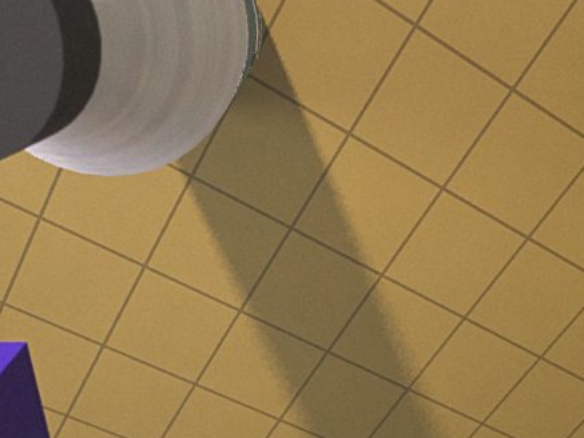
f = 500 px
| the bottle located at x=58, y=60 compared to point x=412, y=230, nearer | the bottle located at x=58, y=60 |
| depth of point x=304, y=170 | 9.5 inches |
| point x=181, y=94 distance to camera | 3.7 inches |
